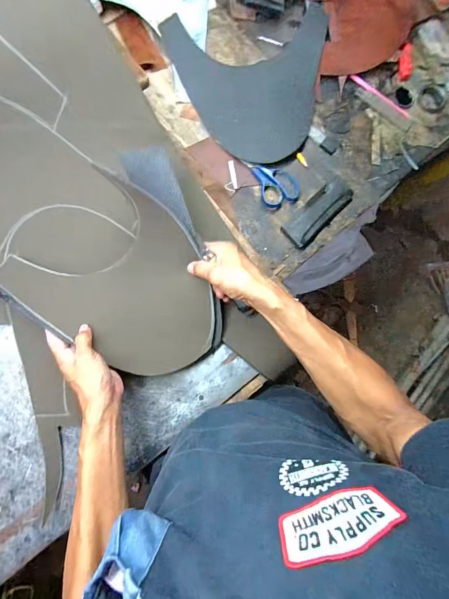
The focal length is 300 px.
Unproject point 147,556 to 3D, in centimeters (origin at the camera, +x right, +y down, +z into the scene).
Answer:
(-6.4, 21.5, 25.3)

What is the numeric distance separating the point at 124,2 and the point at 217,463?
2.481ft

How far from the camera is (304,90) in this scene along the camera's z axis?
22.45 inches

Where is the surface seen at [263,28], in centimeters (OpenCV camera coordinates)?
(7.5, -52.2, 58.2)

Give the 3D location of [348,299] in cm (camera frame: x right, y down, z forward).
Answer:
(58.9, 0.1, 143.4)

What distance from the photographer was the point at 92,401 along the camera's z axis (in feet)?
1.25

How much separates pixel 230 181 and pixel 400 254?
1318 millimetres

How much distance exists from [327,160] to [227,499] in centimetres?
56.6

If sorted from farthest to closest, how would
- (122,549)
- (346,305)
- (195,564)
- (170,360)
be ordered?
1. (346,305)
2. (170,360)
3. (122,549)
4. (195,564)

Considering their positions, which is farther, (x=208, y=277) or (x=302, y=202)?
(x=302, y=202)

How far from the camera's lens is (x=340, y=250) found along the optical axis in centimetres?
128.6

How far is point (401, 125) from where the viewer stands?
61.0 centimetres

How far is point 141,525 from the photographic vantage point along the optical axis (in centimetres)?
28.8

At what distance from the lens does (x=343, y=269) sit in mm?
1339

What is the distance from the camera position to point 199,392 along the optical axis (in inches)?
19.19

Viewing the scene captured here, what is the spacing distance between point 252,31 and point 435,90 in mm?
393

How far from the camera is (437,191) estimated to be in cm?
154.0

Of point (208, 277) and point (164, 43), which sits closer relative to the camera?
point (208, 277)

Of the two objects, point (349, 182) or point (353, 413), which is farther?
point (349, 182)

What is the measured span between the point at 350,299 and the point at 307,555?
1368 millimetres

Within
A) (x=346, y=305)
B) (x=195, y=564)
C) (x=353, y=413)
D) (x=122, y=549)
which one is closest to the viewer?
(x=195, y=564)

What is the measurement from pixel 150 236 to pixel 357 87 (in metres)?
0.51

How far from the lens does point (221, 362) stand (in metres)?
0.49
